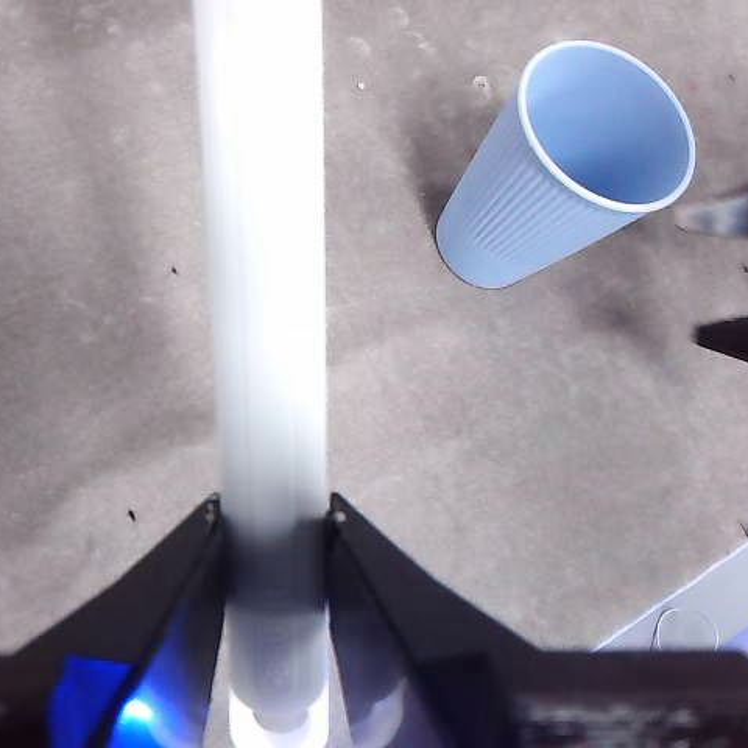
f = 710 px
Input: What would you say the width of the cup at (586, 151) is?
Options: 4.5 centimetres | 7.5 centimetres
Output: 7.5 centimetres
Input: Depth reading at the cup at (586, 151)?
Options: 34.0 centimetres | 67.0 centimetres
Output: 34.0 centimetres
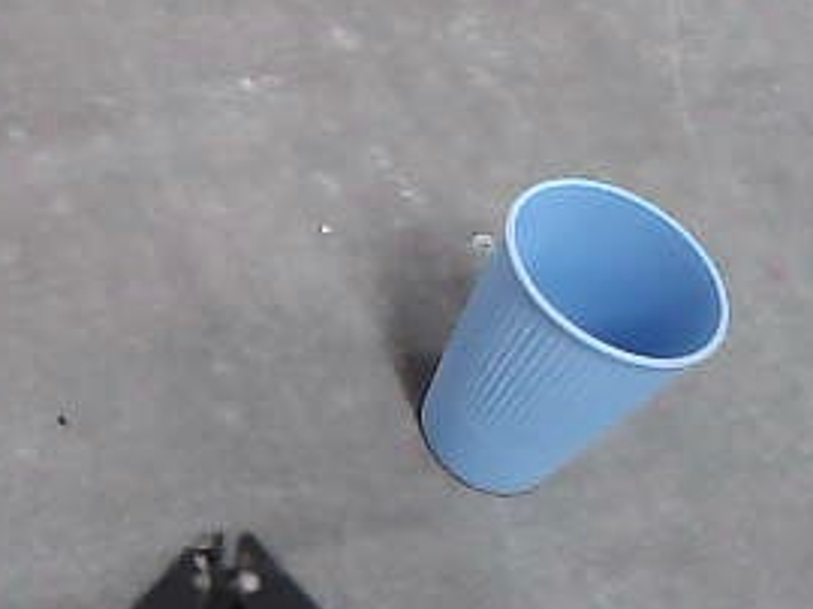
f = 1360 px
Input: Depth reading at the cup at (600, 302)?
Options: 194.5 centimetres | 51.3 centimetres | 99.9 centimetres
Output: 51.3 centimetres
